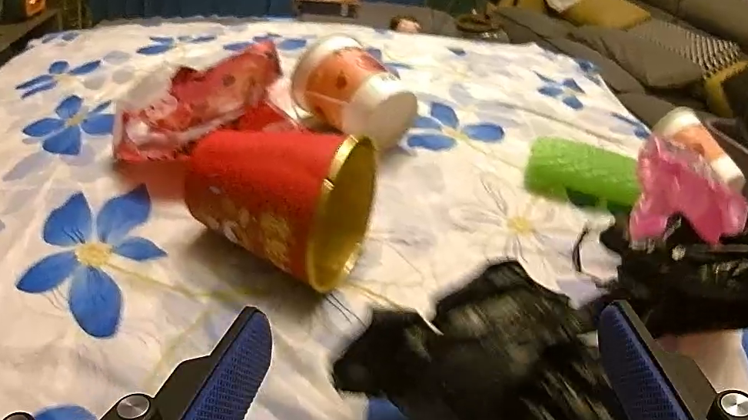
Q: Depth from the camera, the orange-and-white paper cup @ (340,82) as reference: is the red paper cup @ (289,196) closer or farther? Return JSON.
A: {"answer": "closer"}
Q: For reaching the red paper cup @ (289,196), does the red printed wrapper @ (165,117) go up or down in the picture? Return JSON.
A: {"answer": "down"}
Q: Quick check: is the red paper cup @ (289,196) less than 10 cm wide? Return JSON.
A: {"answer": true}
